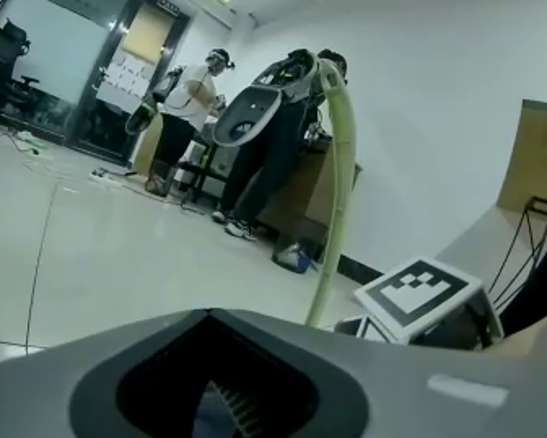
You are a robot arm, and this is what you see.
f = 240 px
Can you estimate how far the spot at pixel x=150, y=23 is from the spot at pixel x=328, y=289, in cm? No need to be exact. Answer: Straight line: 406 centimeters.
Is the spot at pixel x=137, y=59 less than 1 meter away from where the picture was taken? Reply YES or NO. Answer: NO
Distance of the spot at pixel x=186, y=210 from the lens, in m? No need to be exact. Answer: Estimated at 1.60 meters.
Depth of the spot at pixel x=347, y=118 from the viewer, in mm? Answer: About 237 millimeters.
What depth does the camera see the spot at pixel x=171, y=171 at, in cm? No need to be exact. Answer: Depth: 182 centimeters.
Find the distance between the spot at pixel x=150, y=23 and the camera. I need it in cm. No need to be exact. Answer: Close to 257 centimeters.
